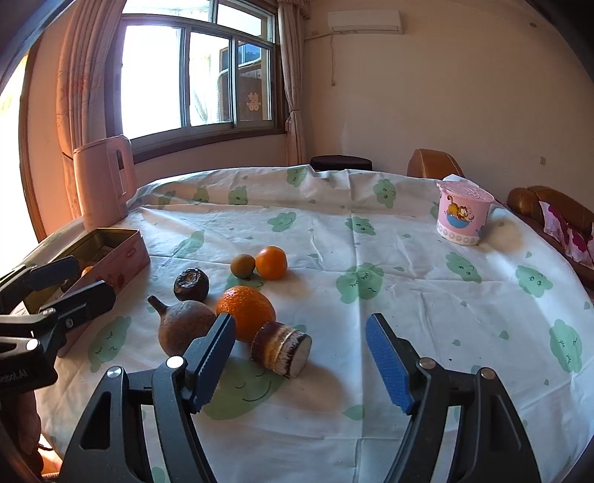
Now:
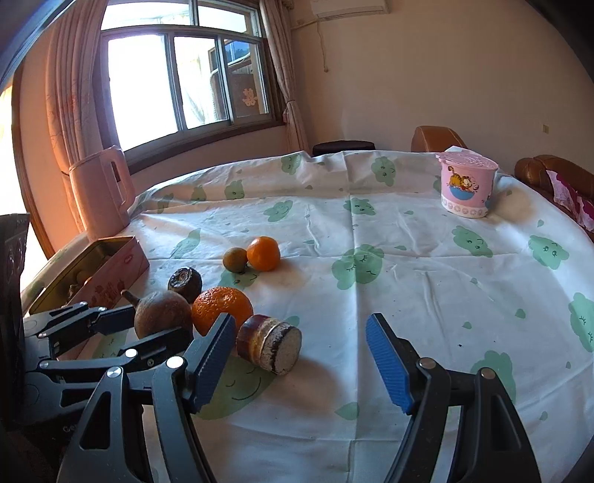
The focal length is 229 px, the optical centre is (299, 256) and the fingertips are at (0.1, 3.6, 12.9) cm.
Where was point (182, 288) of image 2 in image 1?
[190, 289]
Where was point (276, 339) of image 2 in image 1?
[292, 345]
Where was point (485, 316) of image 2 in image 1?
[472, 336]
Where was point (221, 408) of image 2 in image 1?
[232, 409]
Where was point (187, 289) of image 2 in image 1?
[195, 291]
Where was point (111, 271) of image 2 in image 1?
[112, 263]
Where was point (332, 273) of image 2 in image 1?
[336, 287]
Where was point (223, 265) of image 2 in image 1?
[230, 270]
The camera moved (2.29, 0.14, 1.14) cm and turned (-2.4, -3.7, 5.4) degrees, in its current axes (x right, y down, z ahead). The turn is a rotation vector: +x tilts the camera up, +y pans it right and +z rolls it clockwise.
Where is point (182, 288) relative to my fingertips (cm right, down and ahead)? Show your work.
In image 1: (190, 289)
Lens distortion: too large to triangulate
Depth ~ 19.4 cm
Right of the camera ~ -11.1 cm
Down from the camera ~ 3.0 cm
From the fingertips = (right, down, depth) - fingertips = (-11.1, 3.0, 19.4) - (0.1, 3.6, 12.9) = (-11.2, -0.6, 6.5) cm
Between the fingers? no
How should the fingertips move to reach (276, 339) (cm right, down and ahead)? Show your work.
In image 1: (292, 345)
Lens distortion: small
Corrected for the turn = (292, 345) rotated by (2.4, 3.7, -5.4) degrees = (315, 334)
Parallax in x = 315 - 276 = 39 px
Pixels from centre = 315 - 299 = 16 px
Depth = (focal length * move right - pixels from centre * move ahead) / parallax = (229 * 2.29 - 16 * 1.14) / 39 = (524.41 - 18.24) / 39 = 506.17 / 39 = 13.0 cm
Right of the camera ~ -1.4 cm
Down from the camera ~ 5.0 cm
From the fingertips = (right, down, depth) - fingertips = (-1.4, 5.0, 13.0) - (0.1, 3.6, 12.9) = (-1.5, 1.4, 0.1) cm
Between the fingers? maybe
